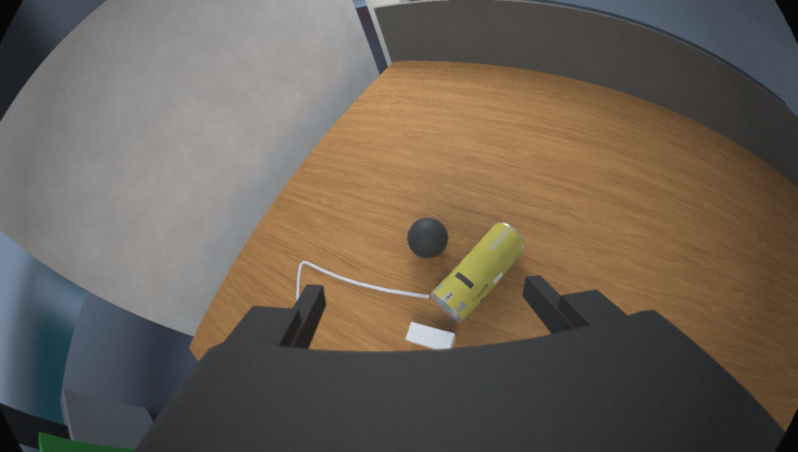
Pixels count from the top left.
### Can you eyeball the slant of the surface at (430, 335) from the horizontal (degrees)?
0

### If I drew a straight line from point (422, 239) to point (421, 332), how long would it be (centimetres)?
11.7

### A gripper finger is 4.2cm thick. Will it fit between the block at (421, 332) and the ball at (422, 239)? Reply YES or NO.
YES

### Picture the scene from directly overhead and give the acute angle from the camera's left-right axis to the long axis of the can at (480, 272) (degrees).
43

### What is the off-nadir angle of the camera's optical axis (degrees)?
34

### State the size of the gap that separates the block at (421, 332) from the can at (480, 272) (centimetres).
1.5

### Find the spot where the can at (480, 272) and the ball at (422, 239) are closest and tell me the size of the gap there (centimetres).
3.1

